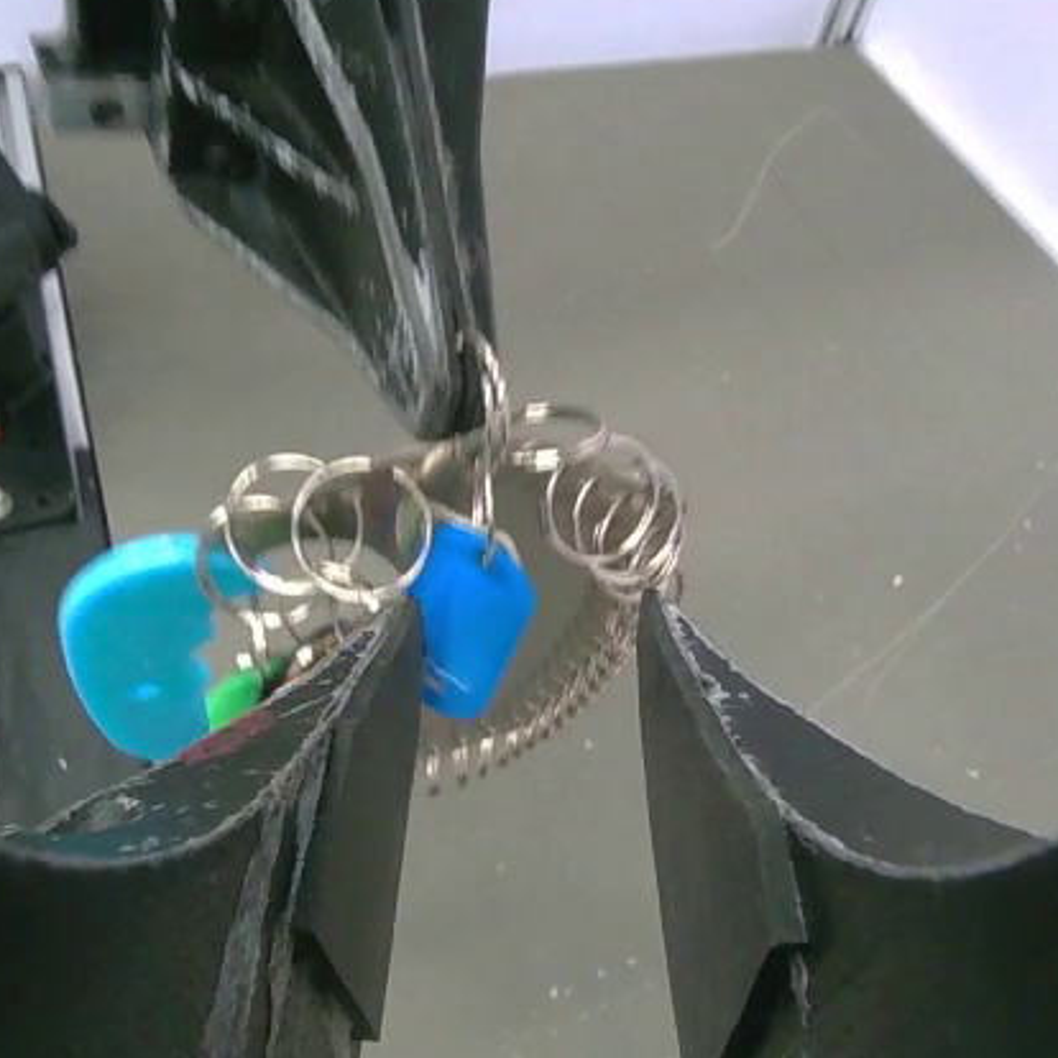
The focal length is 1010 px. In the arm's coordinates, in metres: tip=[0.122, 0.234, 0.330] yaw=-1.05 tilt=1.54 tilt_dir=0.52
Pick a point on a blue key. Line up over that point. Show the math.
Blue key: pixel (474, 601)
Going straight down, the gripper lands at: (407, 1020)
Offset right in the image ≈ -0.008 m (as if seen from straight overhead; perspective puts the point's pixel right of the landing spot)
Offset up in the image ≈ 0.009 m
Image right, in the arm's axes = (cos(yaw), sin(yaw)) = (cos(-1.05), sin(-1.05)) = (0.498, -0.867)
Image up, in the arm's axes = (-sin(yaw), cos(yaw)) = (0.867, 0.498)
Move = offset right · image right + offset up · image up = -0.008 · (0.498, -0.867) + 0.009 · (0.867, 0.498) = (0.004, 0.011) m
New position = tip + move = (0.122, 0.234) + (0.004, 0.011) = (0.126, 0.245) m
Length of the move = √(0.004² + 0.011²) = 0.012 m
Lined up already (within 0.02 m)? 0.012 < 0.02, so yes
